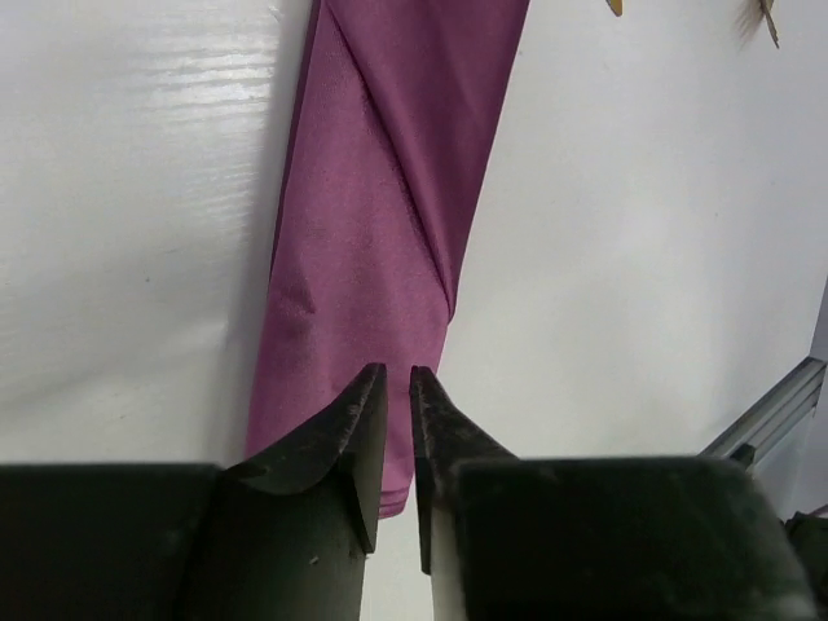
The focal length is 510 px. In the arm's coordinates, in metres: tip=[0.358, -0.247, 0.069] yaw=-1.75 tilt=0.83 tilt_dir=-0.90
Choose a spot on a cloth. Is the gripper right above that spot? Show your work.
Cloth: at (404, 80)
Spot straight below the gripper: (325, 331)
Offset right in the image ~ 0.030 m
Offset up in the image ~ 0.086 m
Image right, in the arm's axes = (cos(yaw), sin(yaw)) = (cos(-1.75), sin(-1.75)) = (-0.178, -0.984)
Image up, in the arm's axes = (-sin(yaw), cos(yaw)) = (0.984, -0.178)
Move = offset right * image right + offset up * image up = 0.030 * (-0.178, -0.984) + 0.086 * (0.984, -0.178) = (0.079, -0.045) m
New position = tip + move = (0.358, -0.247) + (0.079, -0.045) = (0.437, -0.292) m
Distance to move = sqrt(0.079**2 + (-0.045)**2) = 0.091 m
Lined up (within 0.02 m)? 0.091 >= 0.02, so no
